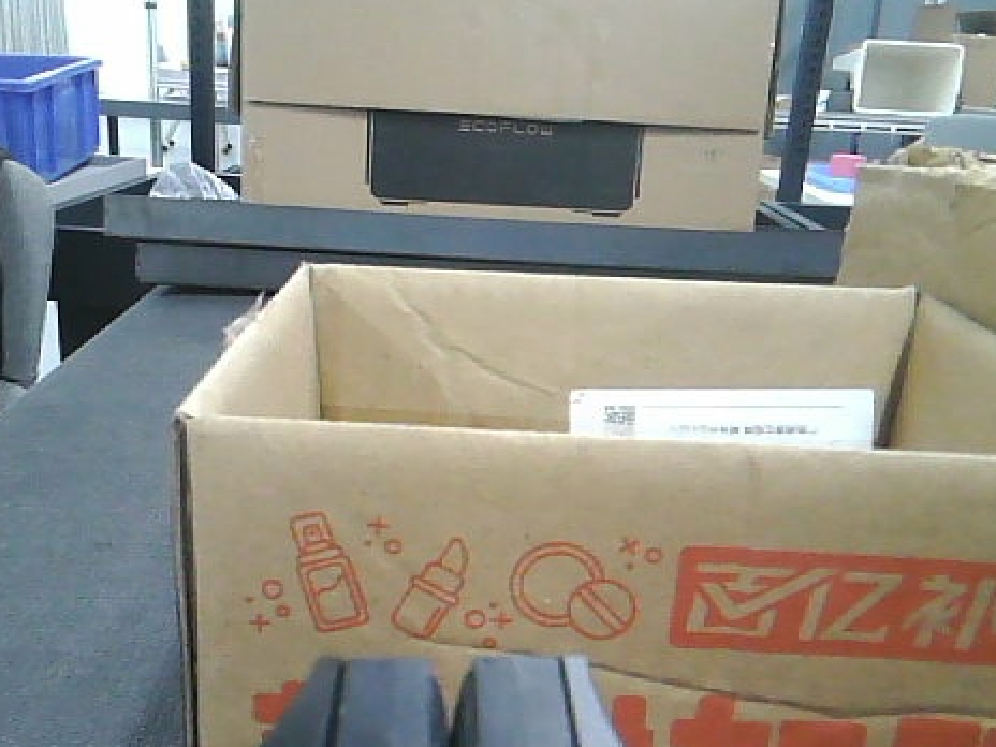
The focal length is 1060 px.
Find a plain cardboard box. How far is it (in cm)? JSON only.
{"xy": [992, 256], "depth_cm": 32.2}
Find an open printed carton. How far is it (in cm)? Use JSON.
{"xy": [657, 664], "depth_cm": 21.2}
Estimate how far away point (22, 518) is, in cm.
53.9
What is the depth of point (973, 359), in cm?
32.1
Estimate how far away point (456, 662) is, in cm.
22.3
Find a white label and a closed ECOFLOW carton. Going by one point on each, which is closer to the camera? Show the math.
White label: pixel (726, 415), depth ≈ 35.6 cm
Closed ECOFLOW carton: pixel (509, 86), depth ≈ 94.1 cm
Depths: 35.6 < 94.1
Closer to the camera: white label
